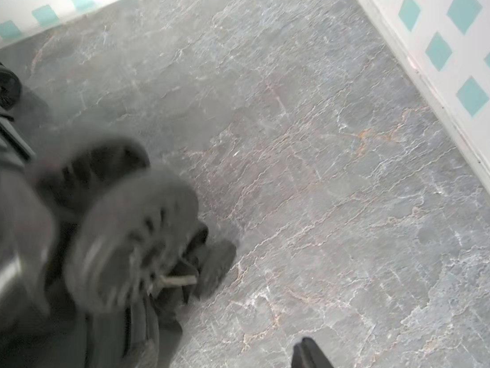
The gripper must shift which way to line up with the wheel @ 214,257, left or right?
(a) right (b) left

(b)

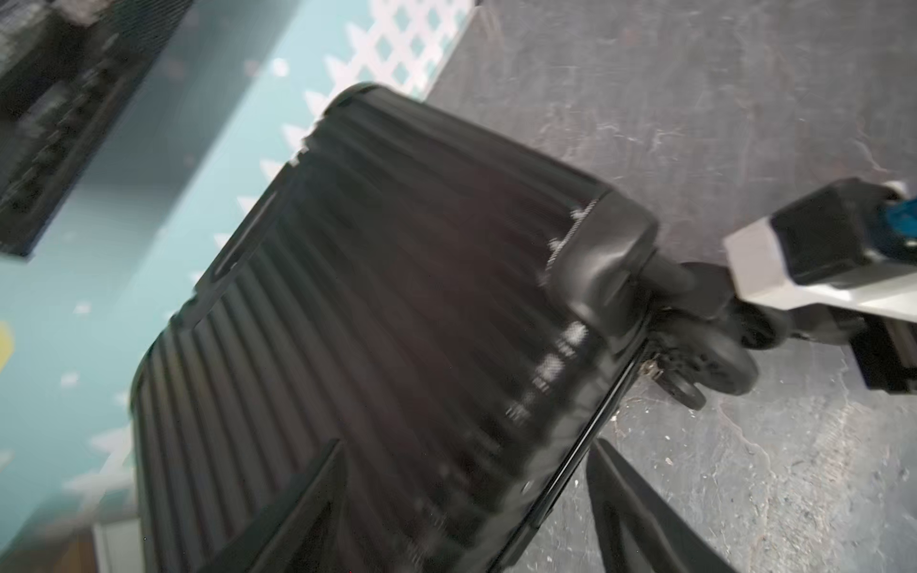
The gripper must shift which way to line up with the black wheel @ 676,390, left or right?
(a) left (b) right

(b)

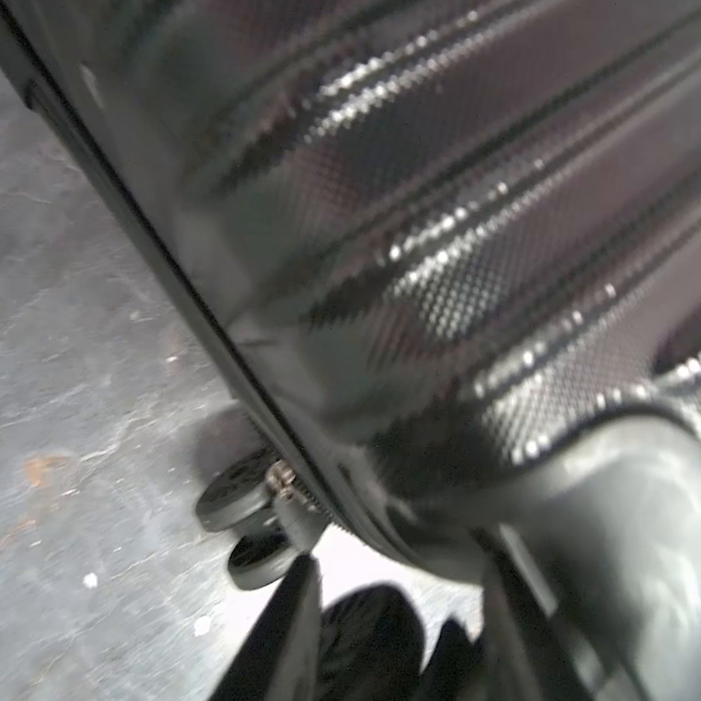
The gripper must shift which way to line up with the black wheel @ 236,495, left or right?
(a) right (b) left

(b)

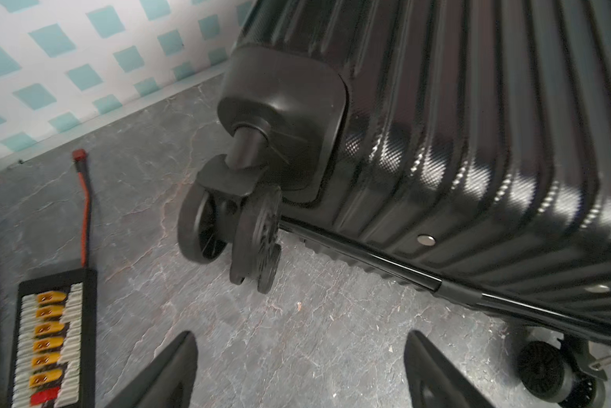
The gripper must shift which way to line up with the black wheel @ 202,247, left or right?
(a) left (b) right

(a)

